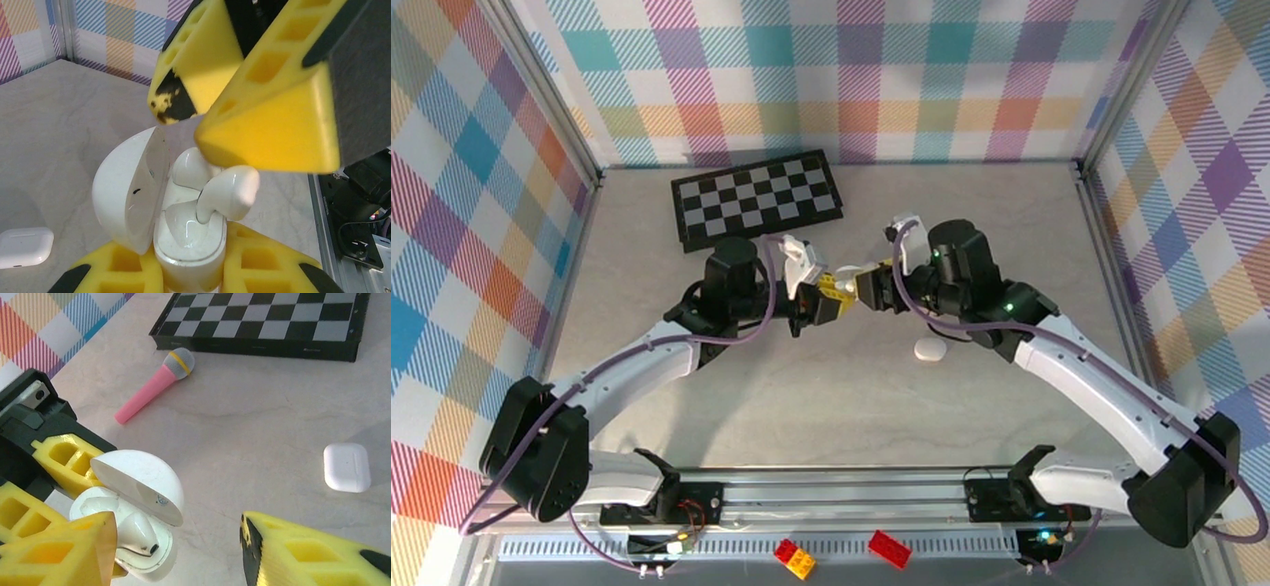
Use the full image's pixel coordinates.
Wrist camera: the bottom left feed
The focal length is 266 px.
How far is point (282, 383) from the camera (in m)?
0.411
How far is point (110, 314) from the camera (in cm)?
76.3
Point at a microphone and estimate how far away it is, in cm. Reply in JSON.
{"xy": [153, 387], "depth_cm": 46.8}
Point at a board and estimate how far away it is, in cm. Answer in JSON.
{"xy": [264, 303], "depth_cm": 45.7}
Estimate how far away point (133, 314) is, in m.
0.667
